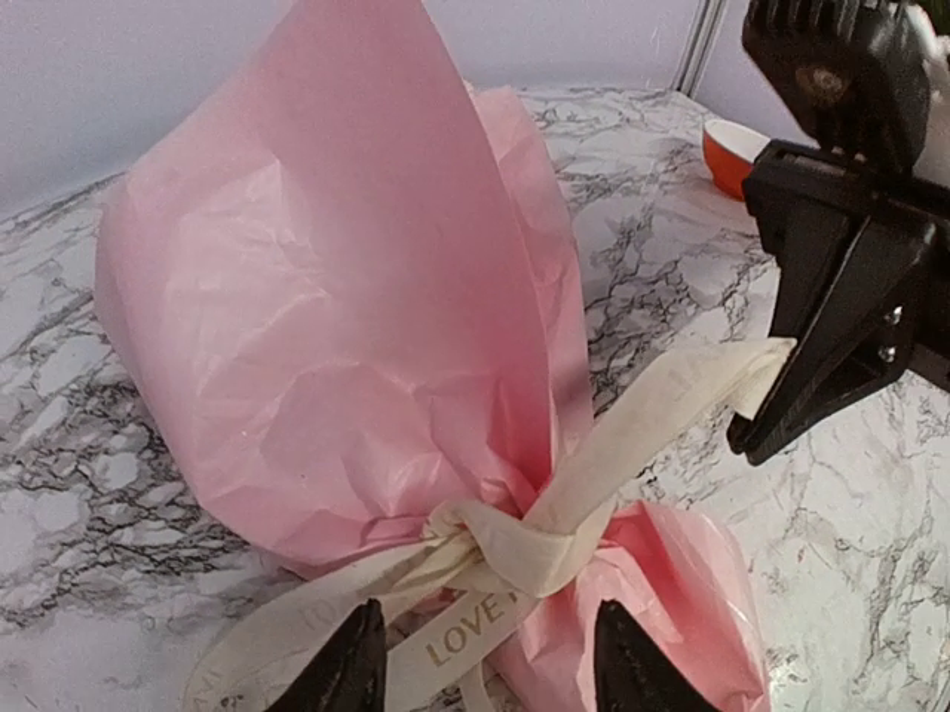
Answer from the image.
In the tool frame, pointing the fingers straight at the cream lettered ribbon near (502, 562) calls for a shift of 0.4 centimeters right and 2.7 centimeters down.
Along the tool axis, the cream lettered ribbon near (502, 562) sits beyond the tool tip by 4.3 centimeters.
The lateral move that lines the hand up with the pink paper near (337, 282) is 5.8 centimeters left.
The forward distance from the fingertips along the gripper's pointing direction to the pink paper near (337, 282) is 12.0 centimeters.
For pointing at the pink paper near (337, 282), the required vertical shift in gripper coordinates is up.
